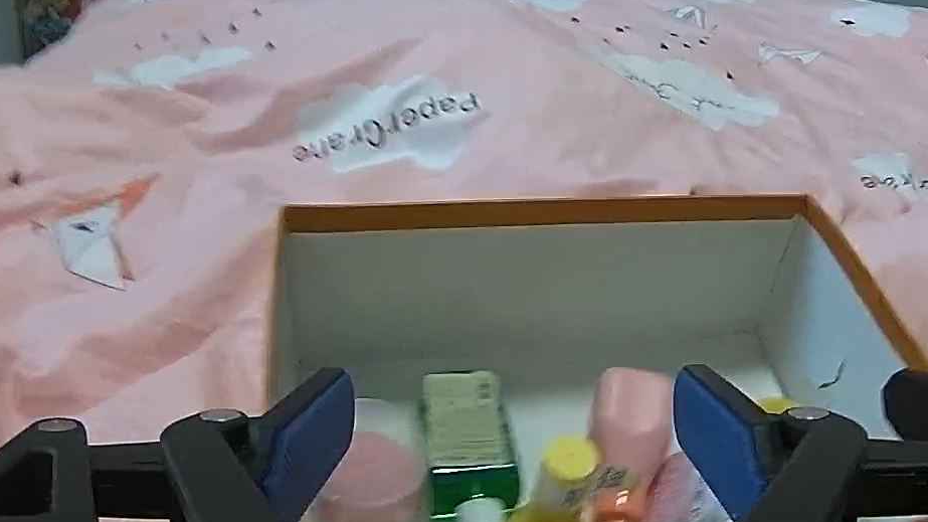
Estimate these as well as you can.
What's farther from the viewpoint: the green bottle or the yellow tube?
green bottle

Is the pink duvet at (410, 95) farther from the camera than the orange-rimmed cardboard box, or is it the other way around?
pink duvet

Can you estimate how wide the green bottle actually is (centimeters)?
4.4

